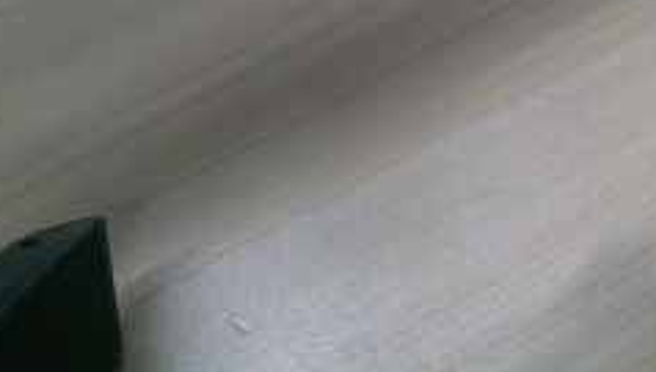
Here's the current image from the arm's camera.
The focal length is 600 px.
camera depth of the point at 136,174: 13.2 cm.
camera depth of the point at 312,199: 13.0 cm.
camera depth of the point at 390,59: 14.7 cm.
camera depth of the point at 310,221: 12.7 cm.
camera depth of the point at 161,301: 11.9 cm.
